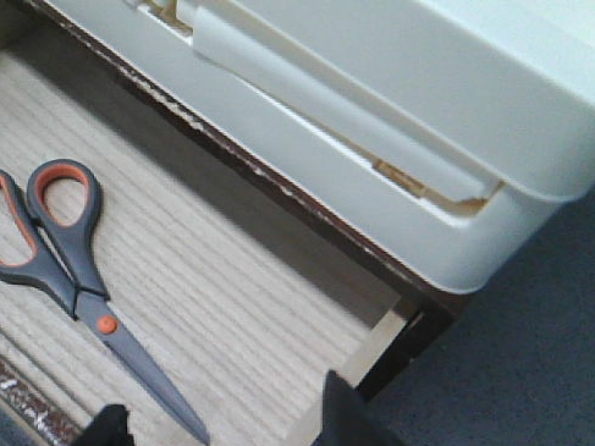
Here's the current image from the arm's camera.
Moving sideways at a steady speed, the scissors @ 78,290 would exit the picture quickest by heading which way, right or left?
Left

I want a half-size crop that excludes the scissors @ 78,290. Which half do I discard, left or right?
Left

